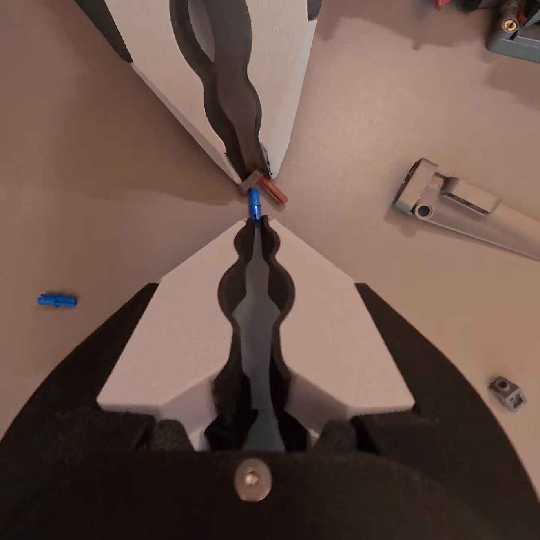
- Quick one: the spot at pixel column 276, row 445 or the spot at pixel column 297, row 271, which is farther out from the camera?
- The spot at pixel column 276, row 445
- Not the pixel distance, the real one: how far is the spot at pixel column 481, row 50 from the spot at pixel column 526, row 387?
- Approx. 158 mm
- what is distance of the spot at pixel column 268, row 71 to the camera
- Approx. 109 mm
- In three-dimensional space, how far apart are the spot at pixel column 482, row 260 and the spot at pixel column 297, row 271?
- Approx. 101 mm
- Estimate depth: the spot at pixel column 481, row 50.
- Approx. 159 mm
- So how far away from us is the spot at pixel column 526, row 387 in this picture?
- Approx. 148 mm
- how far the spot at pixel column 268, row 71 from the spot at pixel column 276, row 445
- Approx. 149 mm
